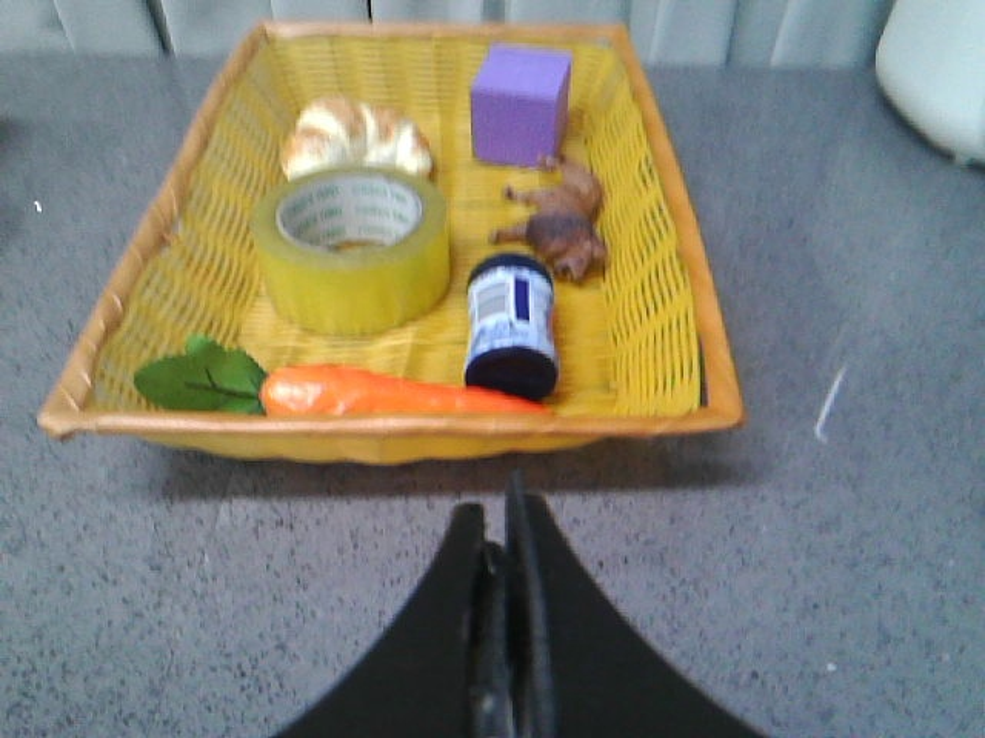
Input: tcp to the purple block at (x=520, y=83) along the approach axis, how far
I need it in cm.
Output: 44.2 cm
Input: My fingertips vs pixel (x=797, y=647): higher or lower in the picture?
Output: higher
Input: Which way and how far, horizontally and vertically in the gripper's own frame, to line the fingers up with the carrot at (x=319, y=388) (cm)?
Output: 8.2 cm left, then 6.7 cm down
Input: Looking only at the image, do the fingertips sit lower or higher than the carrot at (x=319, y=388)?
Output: lower
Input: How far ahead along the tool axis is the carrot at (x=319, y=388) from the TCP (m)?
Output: 0.222 m
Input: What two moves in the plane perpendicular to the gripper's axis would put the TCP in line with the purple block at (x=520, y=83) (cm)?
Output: 1.6 cm right, then 6.0 cm up
